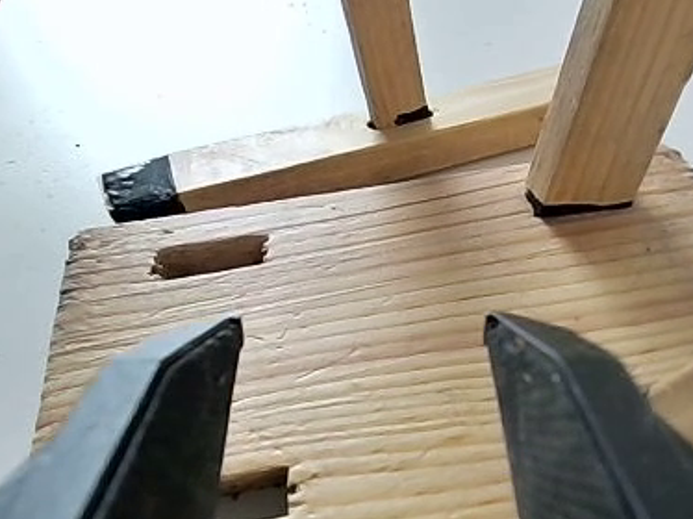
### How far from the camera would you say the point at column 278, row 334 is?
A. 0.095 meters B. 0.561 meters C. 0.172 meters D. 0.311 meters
C.

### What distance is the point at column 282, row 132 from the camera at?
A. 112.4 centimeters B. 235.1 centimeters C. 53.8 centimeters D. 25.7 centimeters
D.

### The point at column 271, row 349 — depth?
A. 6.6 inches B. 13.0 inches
A.

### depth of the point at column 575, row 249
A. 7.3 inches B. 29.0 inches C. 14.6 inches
A.

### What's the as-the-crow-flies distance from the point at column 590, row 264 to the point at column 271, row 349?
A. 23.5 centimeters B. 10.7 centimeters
B.

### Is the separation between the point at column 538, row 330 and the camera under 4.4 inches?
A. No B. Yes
B.

